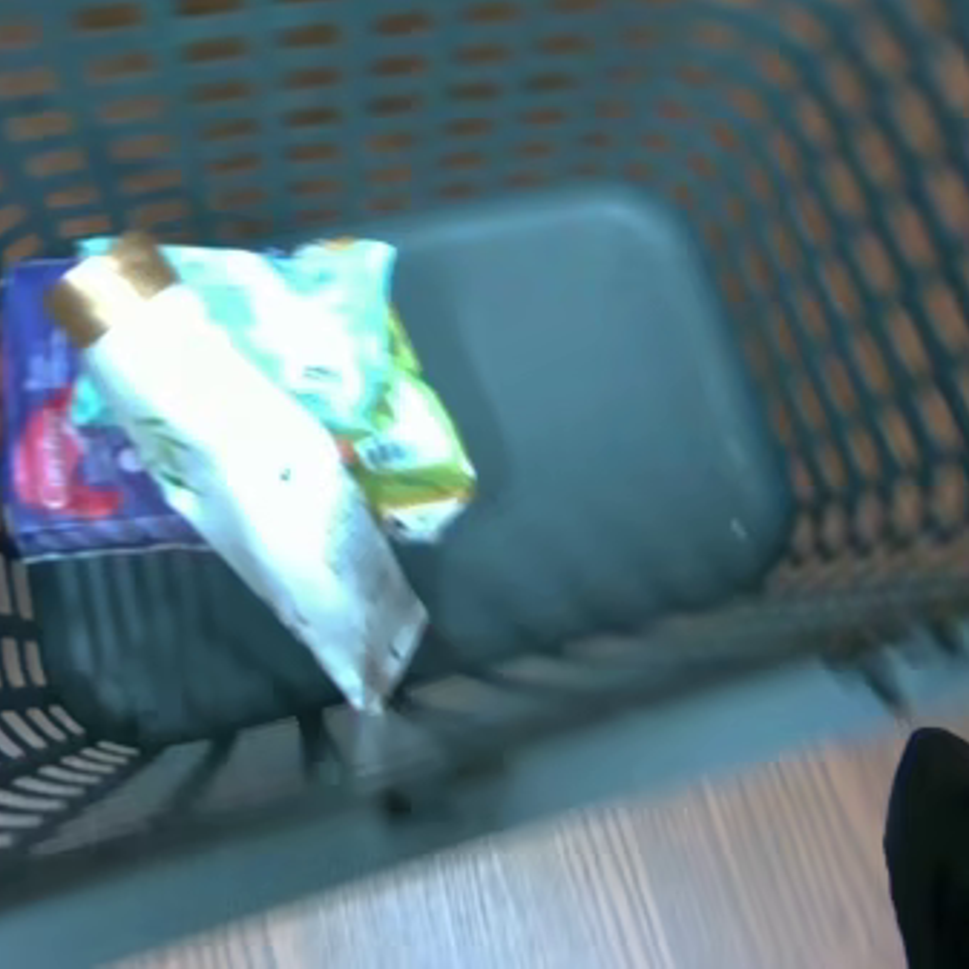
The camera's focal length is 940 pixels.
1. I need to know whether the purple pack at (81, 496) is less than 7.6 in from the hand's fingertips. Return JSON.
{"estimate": false}
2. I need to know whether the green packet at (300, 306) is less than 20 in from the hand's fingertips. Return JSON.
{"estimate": true}
